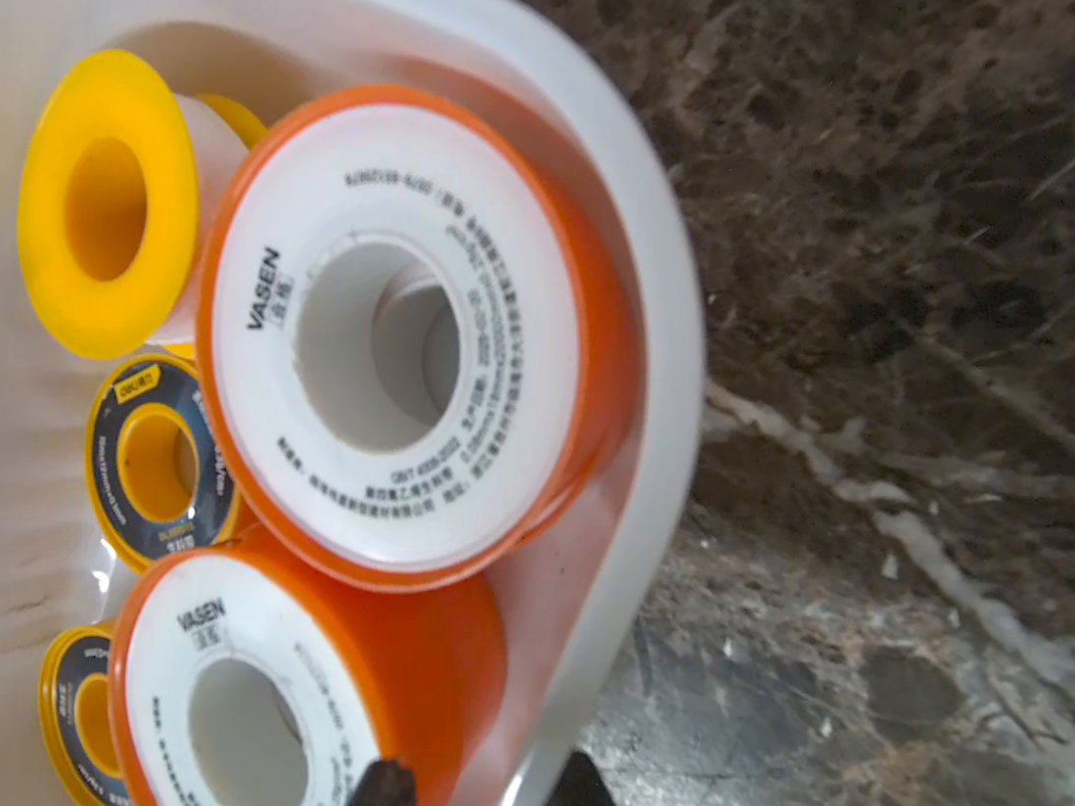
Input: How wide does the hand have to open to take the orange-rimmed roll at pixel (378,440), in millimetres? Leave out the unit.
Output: 72
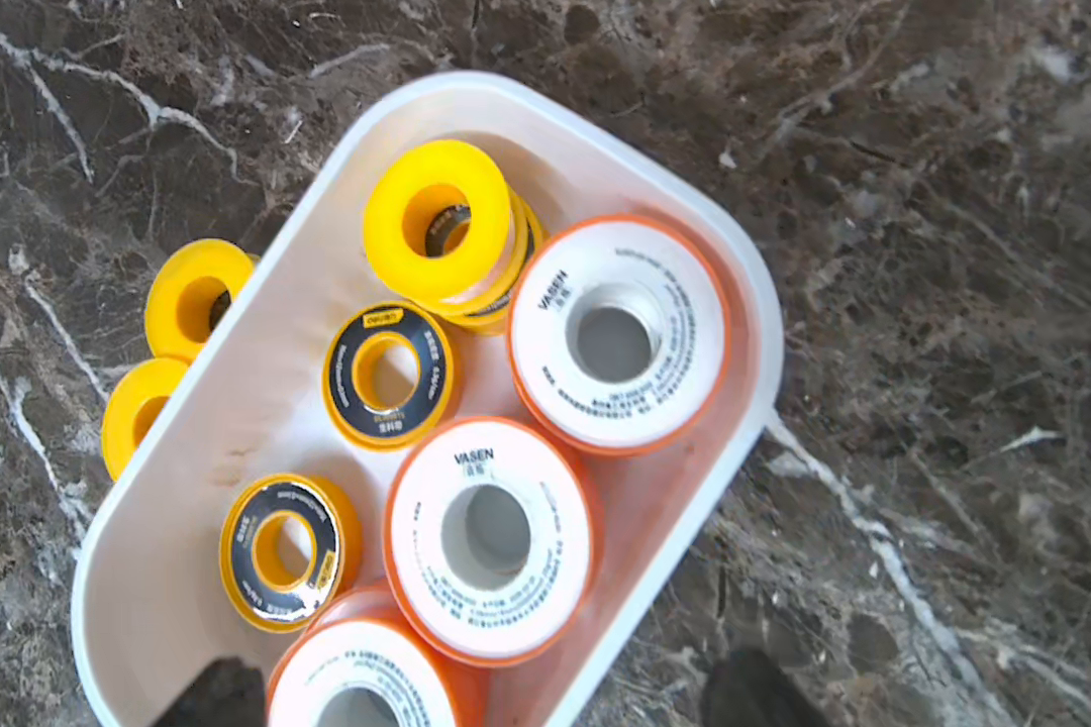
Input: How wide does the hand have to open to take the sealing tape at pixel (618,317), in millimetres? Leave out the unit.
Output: 70
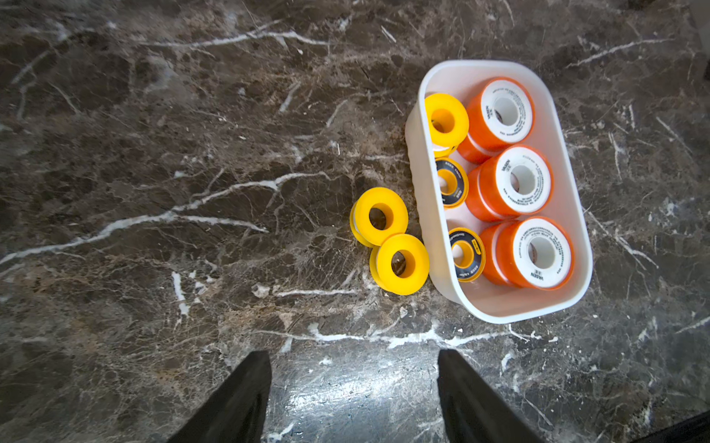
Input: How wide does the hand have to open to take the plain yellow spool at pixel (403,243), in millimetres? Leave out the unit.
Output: 57
